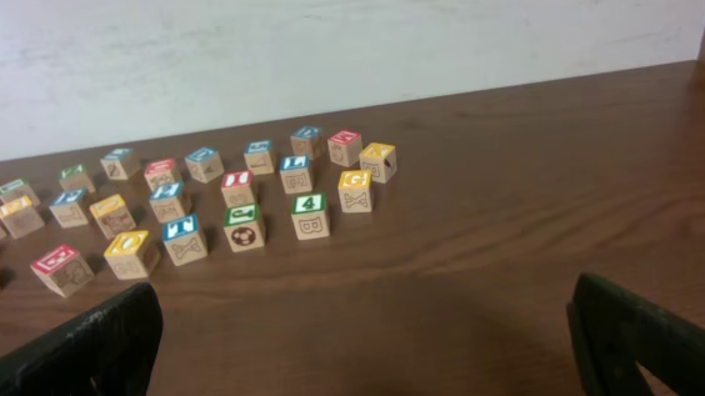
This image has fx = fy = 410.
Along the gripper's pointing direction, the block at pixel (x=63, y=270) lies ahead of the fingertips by twenty centimetres.
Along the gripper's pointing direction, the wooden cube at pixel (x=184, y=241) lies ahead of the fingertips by twenty-two centimetres.
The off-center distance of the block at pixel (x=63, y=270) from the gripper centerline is twenty-five centimetres to the left.
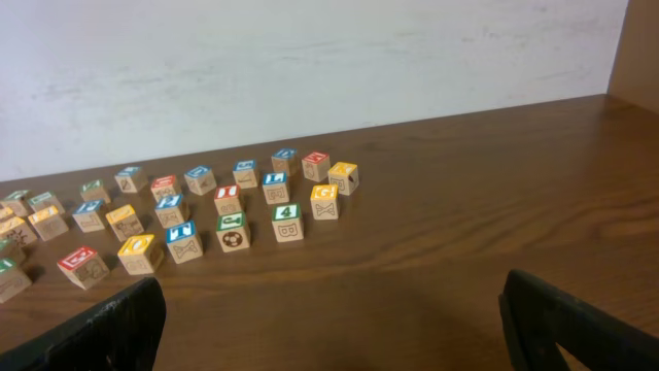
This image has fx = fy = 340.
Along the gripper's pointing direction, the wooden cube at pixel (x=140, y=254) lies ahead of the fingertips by twenty-one centimetres.
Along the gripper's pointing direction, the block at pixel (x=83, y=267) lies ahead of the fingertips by twenty centimetres.
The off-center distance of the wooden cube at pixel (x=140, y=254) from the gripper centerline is nineteen centimetres to the left.
